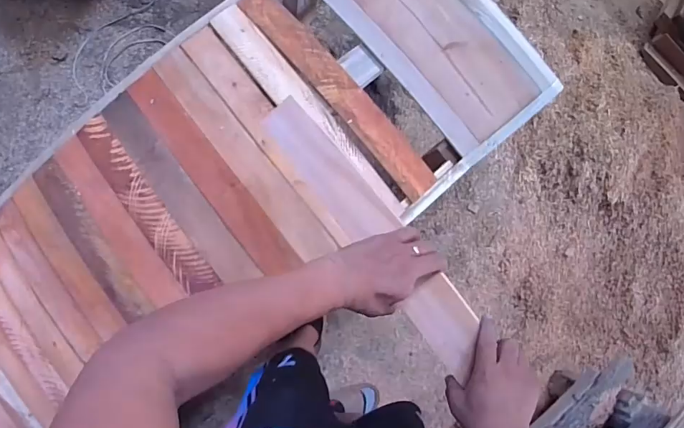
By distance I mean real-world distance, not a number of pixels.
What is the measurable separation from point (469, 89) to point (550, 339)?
85.8 cm

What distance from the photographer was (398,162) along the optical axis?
0.871 m

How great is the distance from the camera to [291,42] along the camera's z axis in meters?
0.848

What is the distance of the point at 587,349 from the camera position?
1193 mm

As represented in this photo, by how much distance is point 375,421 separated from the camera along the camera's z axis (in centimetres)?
79.6

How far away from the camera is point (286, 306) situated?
1.380ft

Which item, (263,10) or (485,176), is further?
(485,176)

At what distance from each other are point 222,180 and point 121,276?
284mm

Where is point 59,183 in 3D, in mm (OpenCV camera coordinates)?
(-593, -60, 792)

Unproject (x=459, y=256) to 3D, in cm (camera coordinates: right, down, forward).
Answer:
(35.7, 12.9, 130.7)

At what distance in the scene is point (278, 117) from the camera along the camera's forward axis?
0.702 m

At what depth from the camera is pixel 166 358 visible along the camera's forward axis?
0.305 m

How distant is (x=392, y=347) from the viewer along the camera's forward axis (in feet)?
4.227

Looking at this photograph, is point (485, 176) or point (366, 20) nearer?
point (366, 20)

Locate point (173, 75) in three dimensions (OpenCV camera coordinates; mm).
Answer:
(-341, -284, 826)

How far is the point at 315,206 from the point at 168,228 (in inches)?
11.53

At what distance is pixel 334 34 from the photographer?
1295mm

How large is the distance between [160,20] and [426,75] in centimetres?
92.6

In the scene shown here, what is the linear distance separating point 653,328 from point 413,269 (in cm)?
111.1

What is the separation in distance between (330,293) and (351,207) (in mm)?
187
